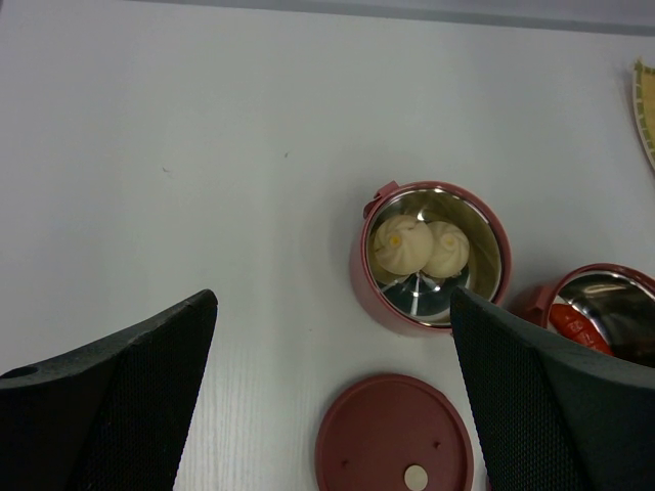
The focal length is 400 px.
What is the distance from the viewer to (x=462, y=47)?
52.3cm

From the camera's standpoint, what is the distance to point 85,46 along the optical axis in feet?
1.500

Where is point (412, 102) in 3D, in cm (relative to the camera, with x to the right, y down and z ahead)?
(9.8, -17.6, 48.8)

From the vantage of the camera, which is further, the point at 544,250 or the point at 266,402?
the point at 544,250

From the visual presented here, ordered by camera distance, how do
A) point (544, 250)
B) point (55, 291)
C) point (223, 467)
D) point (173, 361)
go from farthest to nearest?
point (544, 250) → point (55, 291) → point (223, 467) → point (173, 361)

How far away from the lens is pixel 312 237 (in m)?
0.424

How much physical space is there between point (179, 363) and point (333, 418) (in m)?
0.285

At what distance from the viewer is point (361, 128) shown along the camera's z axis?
1.538 ft

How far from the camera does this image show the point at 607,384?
0.207 ft

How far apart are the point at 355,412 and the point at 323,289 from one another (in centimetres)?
12.1

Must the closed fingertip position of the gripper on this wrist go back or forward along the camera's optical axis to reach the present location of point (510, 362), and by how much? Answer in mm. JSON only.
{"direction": "back", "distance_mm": 52}

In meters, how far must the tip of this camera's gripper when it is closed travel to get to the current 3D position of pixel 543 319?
0.257

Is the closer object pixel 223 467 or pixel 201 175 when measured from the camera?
pixel 223 467

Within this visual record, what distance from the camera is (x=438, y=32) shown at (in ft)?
1.726

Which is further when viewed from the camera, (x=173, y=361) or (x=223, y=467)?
(x=223, y=467)

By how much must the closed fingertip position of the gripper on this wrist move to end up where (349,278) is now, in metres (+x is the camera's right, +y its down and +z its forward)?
(0.019, 0.014, 0.266)

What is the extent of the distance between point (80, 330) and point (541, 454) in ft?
1.321

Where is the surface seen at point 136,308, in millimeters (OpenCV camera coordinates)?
(-188, 59, 382)

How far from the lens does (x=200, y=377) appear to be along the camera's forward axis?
5.20 inches

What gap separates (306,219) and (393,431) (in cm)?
22.6

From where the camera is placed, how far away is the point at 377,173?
17.89 inches

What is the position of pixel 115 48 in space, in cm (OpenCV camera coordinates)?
(-25.4, -23.1, 46.1)

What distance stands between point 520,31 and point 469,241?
0.345 m

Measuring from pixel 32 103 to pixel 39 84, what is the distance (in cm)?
2.5

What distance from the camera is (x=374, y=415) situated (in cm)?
37.4

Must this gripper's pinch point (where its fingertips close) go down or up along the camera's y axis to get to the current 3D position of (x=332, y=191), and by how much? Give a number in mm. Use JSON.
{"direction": "up", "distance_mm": 79}

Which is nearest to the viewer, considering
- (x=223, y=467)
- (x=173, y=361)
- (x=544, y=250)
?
(x=173, y=361)
